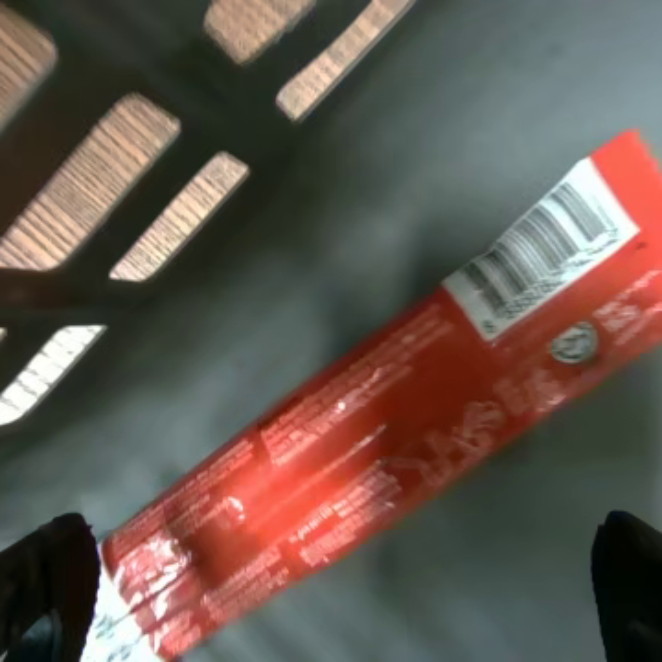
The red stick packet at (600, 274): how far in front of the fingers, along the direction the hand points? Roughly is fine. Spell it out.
Three centimetres.

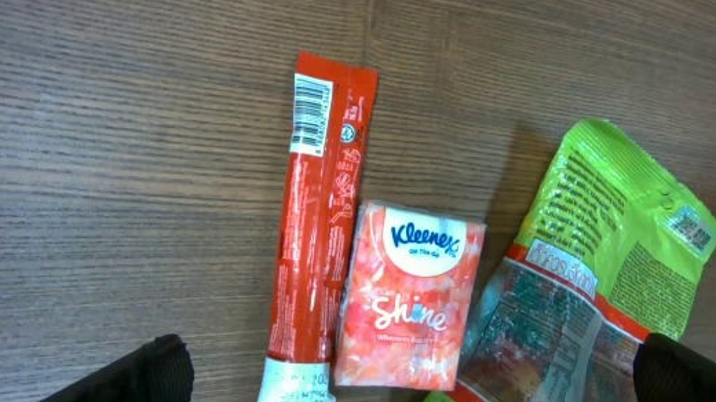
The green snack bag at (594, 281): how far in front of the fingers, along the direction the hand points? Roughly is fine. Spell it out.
Eleven centimetres.

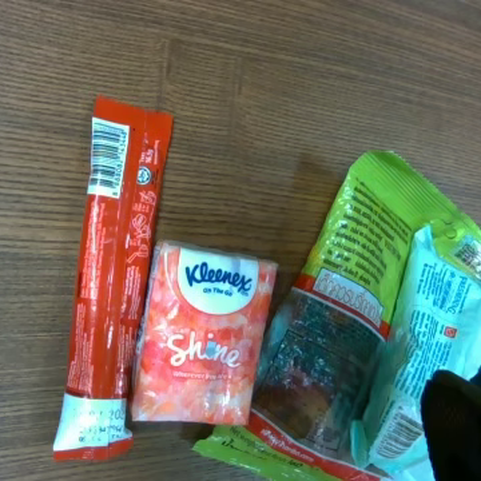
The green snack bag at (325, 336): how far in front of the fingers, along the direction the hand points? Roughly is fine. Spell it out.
Ten centimetres.

